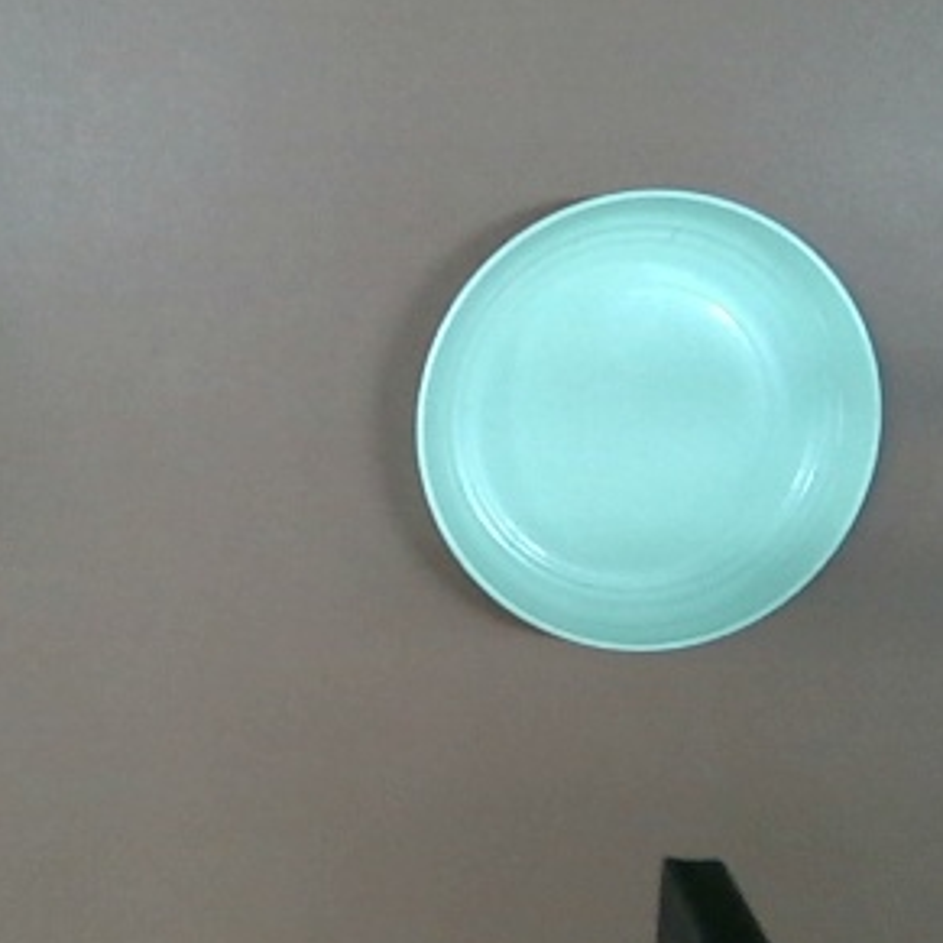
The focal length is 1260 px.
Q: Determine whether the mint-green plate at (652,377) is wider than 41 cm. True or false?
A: false
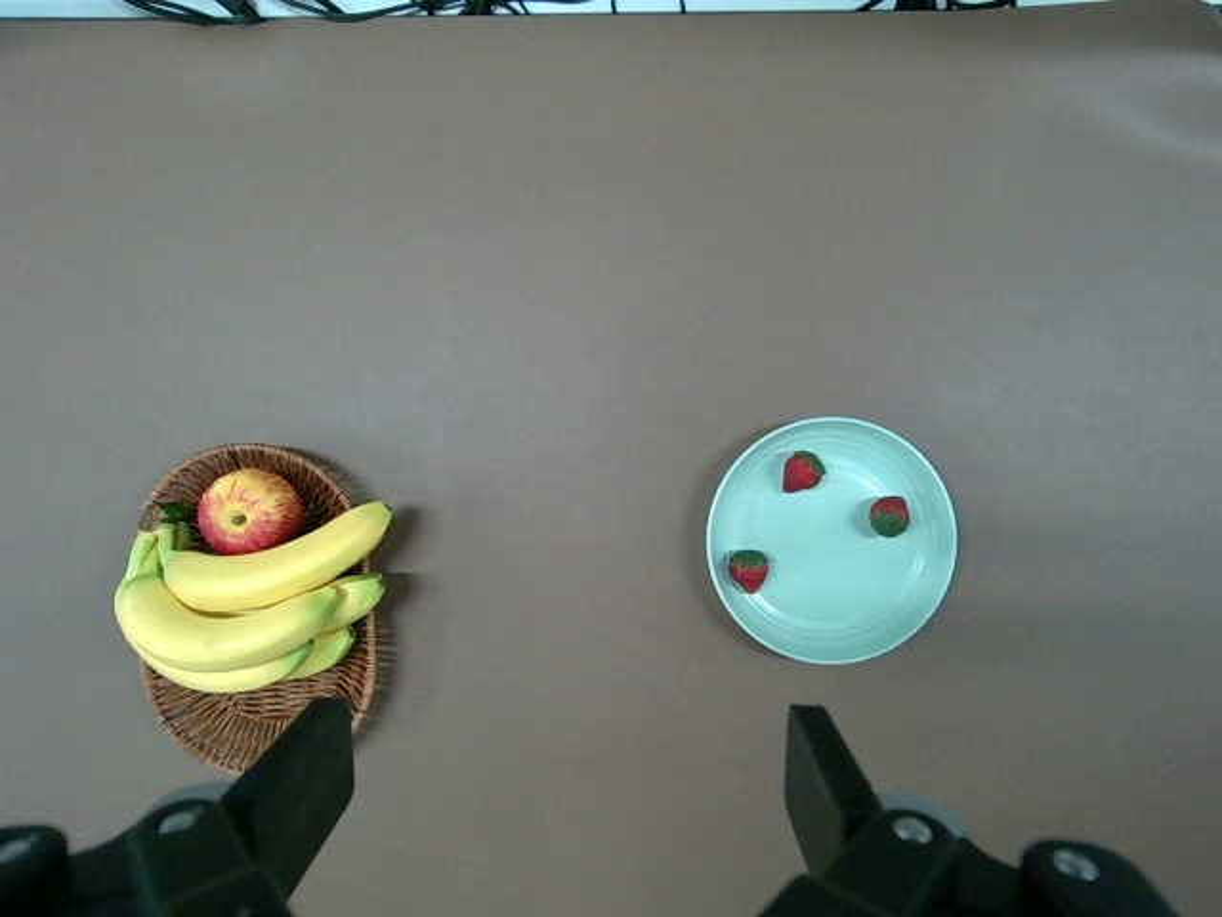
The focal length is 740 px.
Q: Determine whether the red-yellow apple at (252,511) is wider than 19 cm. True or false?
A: false
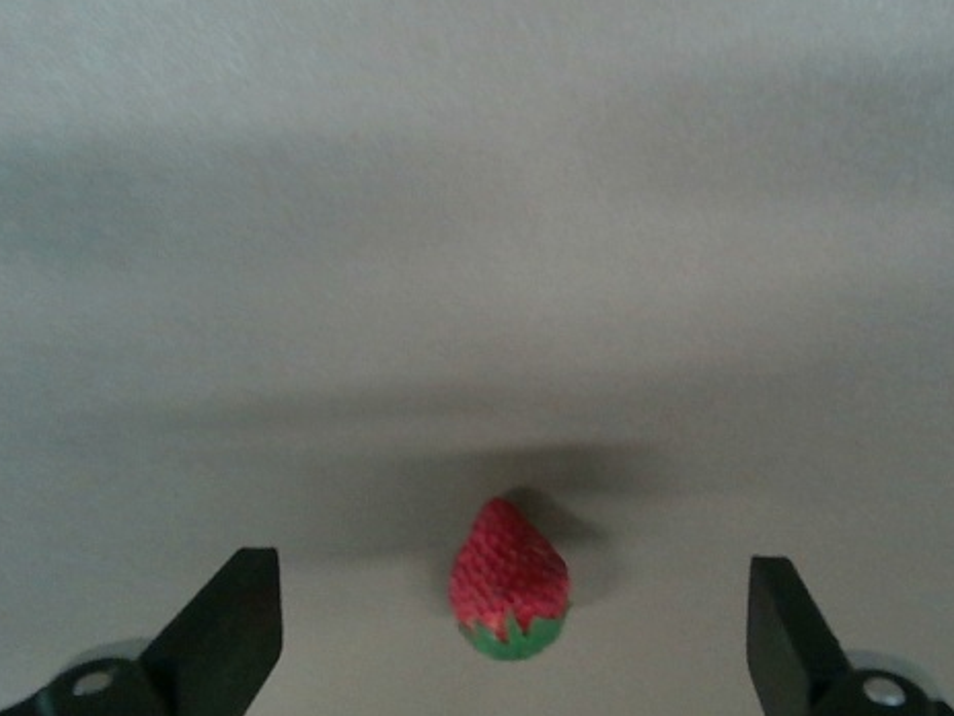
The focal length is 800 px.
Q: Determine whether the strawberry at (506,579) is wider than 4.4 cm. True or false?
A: false
